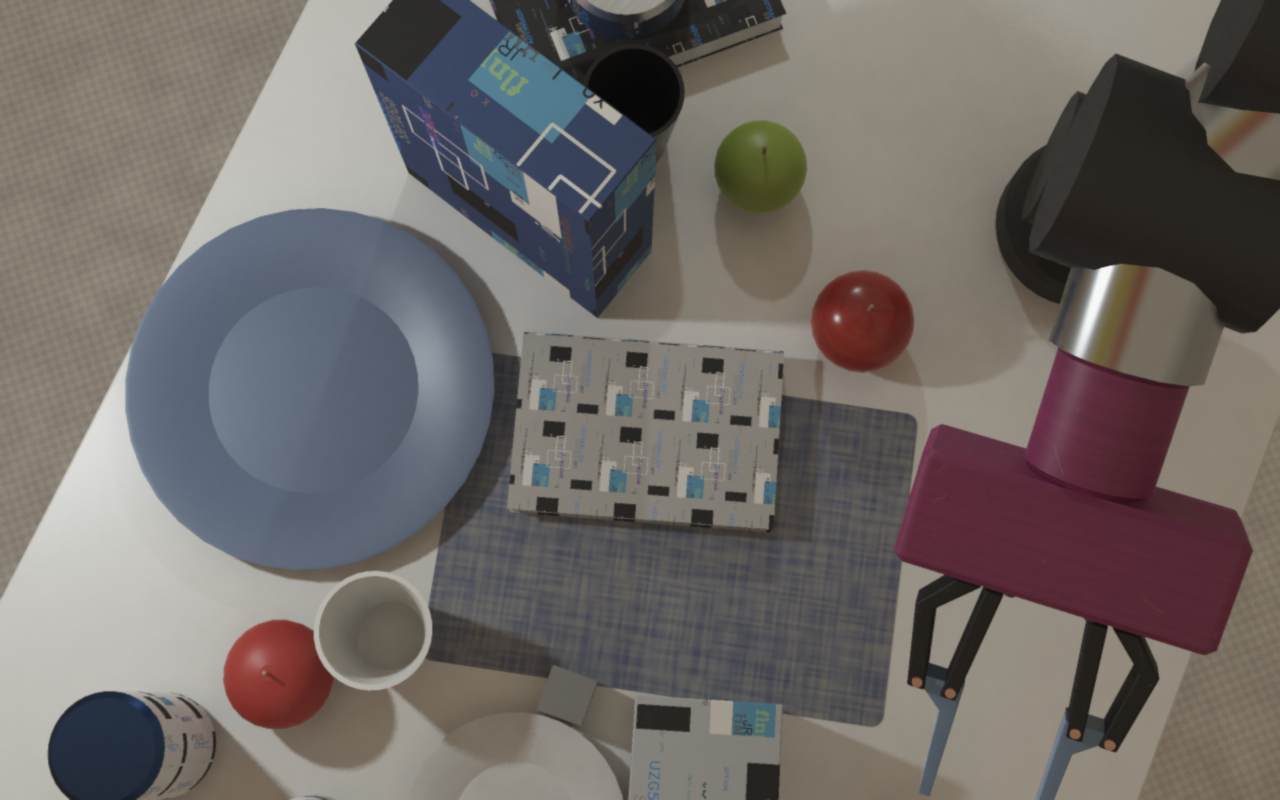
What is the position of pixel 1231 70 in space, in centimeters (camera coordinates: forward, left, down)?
(57.5, -21.4, -11.9)

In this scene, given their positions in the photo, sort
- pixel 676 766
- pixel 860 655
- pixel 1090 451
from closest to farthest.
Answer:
pixel 1090 451 < pixel 676 766 < pixel 860 655

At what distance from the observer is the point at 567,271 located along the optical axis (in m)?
1.00

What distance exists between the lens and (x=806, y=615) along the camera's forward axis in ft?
3.38

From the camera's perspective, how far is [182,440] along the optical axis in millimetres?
1038

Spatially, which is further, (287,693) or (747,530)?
(747,530)

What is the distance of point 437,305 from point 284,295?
0.10 meters

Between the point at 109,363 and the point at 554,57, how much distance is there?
3.764 feet

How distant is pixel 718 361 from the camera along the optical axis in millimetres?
1041

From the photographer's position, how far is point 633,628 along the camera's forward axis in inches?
40.44

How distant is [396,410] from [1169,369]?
22.18 inches

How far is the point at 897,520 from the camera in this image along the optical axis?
1.04m

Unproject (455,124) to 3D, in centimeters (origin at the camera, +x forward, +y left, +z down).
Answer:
(87.2, 10.1, -15.1)

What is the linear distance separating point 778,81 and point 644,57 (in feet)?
0.40

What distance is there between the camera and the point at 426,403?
3.439 feet

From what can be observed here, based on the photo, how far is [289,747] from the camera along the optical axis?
101.2cm

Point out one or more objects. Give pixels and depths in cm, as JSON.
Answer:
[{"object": "cup", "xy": [640, 88], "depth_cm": 106.0}, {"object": "block", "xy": [567, 695], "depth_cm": 99.0}]

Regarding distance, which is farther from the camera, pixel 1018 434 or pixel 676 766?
pixel 1018 434
